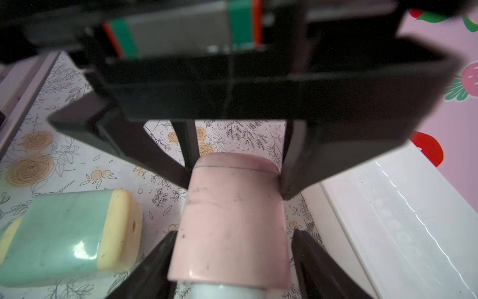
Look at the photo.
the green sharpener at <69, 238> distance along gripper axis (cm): 1.1
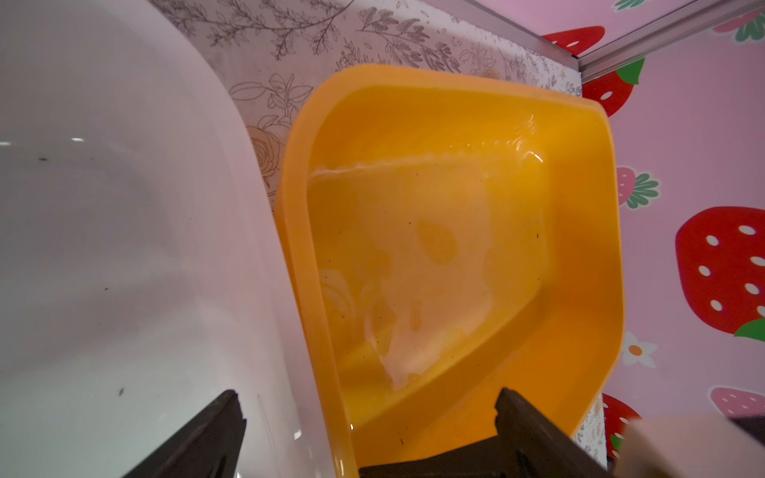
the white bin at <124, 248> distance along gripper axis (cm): 3.6
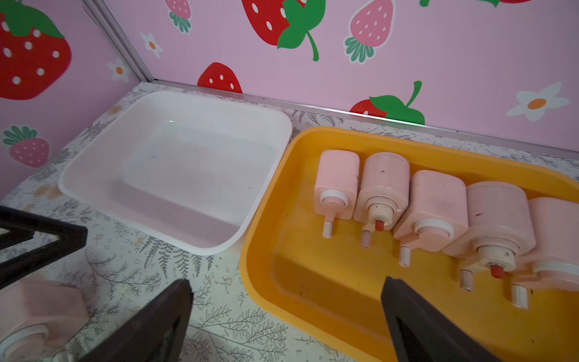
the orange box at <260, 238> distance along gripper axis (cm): 13.5
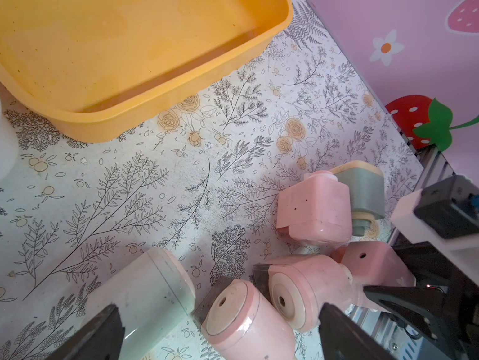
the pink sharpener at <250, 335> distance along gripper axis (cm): 2.7
